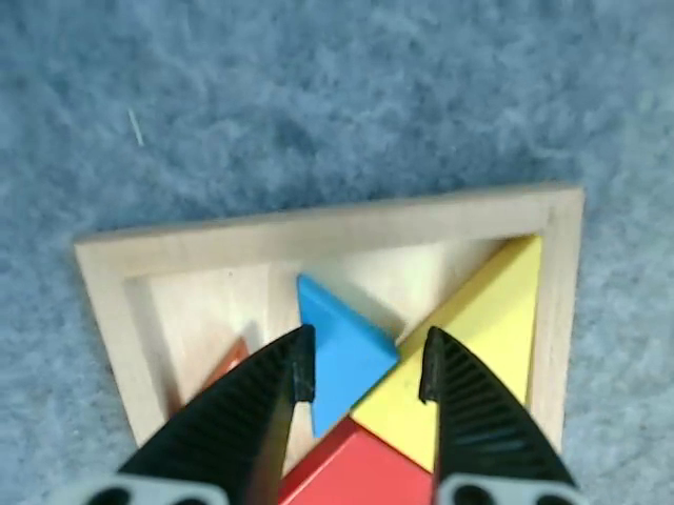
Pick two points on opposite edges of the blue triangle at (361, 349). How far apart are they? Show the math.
True size: about 2.1 cm
Edges: (316, 354), (394, 346)
Apparent size = sqrt((394 - 316)^2 + (354 - 346)^2) = 78 px
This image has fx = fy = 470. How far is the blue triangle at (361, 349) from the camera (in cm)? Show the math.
Depth = focal length * true size / apparent size = 470 * 2.1 / 78 = 12.7 cm
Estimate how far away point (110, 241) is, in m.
0.110
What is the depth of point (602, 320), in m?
0.135
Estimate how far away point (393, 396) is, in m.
0.128
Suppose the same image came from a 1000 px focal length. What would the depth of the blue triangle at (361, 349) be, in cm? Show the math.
Depth = focal length * true size / apparent size = 1000 * 2.1 / 78 = 26.9 cm
